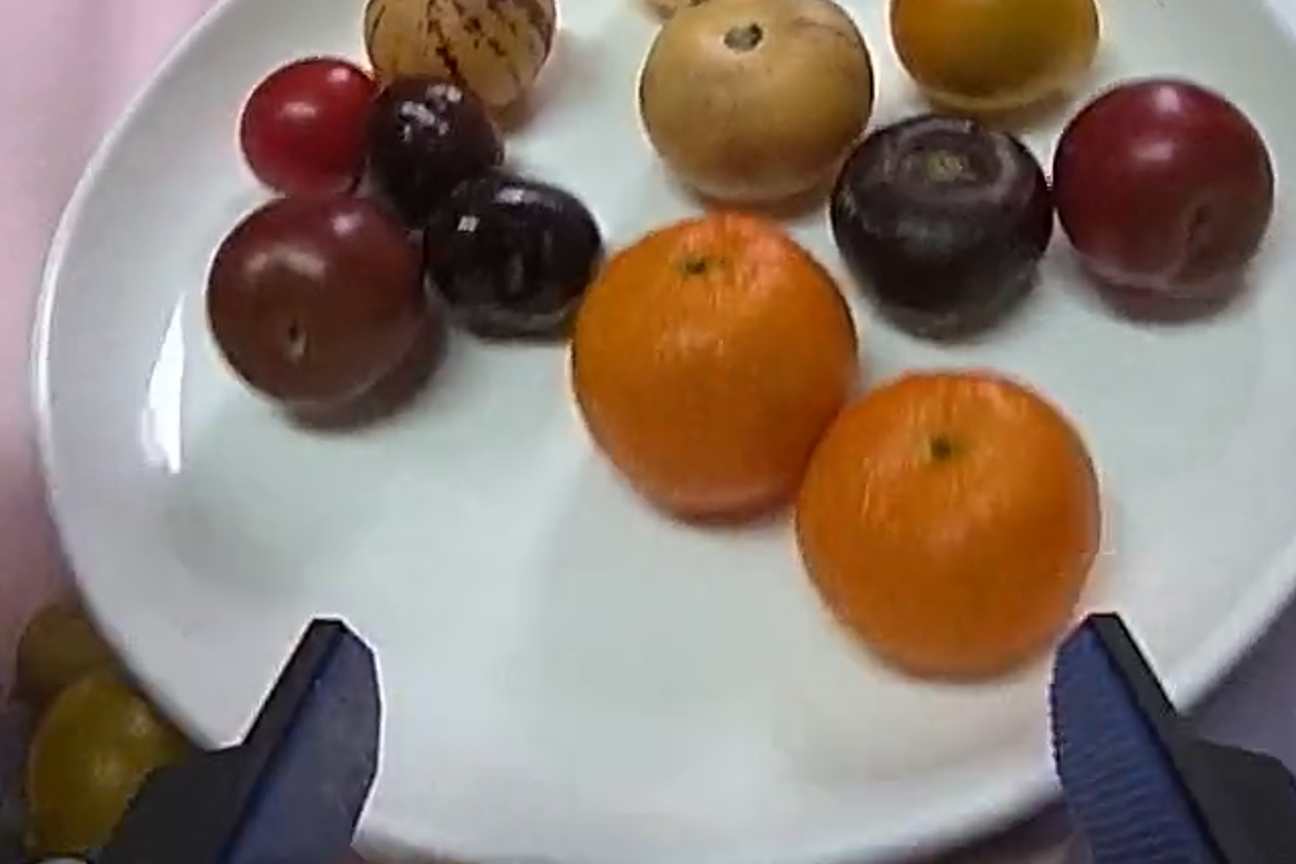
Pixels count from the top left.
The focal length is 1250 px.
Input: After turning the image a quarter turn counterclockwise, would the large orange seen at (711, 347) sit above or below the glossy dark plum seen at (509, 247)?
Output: above
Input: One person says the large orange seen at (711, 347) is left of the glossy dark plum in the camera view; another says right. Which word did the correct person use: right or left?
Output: right
